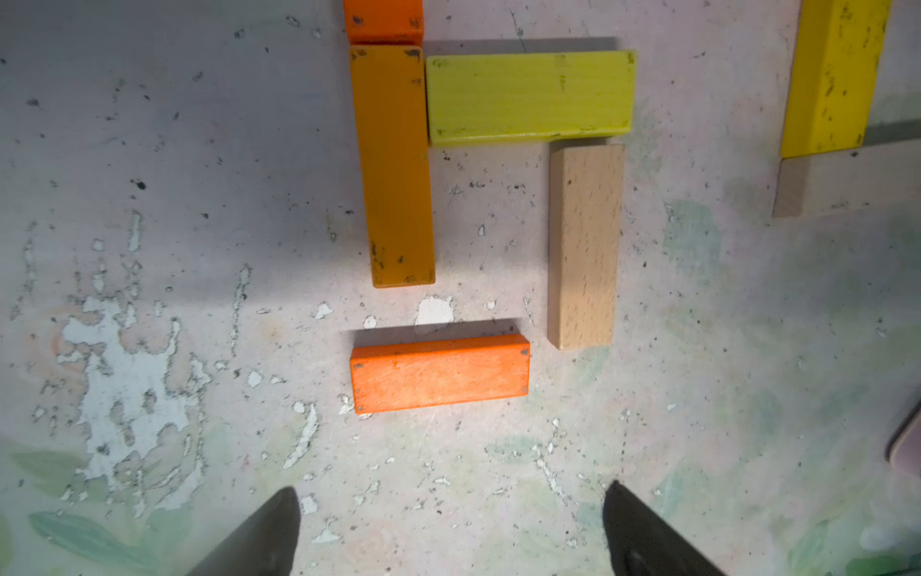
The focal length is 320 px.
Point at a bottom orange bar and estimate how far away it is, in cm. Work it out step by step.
Location: (440, 373)
Edges: (351, 381), (529, 365)
Span in pixels = sqrt((529 - 351)**2 + (381 - 365)**2) = 179 px
Real span ~ 8.8 cm
Depth = focal length * real span / span in pixels = 320 * 8.8 / 179 = 15.7 cm
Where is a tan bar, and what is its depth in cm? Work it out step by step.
Location: (584, 243)
Edges: (548, 245), (618, 247)
Span in pixels = sqrt((618 - 548)**2 + (247 - 245)**2) = 70 px
Real span ~ 3.3 cm
Depth = focal length * real span / span in pixels = 320 * 3.3 / 70 = 15.1 cm
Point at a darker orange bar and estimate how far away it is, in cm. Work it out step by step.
Location: (396, 164)
Edges: (360, 166), (428, 162)
Span in pixels = sqrt((428 - 360)**2 + (166 - 162)**2) = 68 px
Real span ~ 2.8 cm
Depth = focal length * real span / span in pixels = 320 * 2.8 / 68 = 13.2 cm
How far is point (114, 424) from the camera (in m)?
0.156
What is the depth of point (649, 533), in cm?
7.2
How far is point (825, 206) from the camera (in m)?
0.161
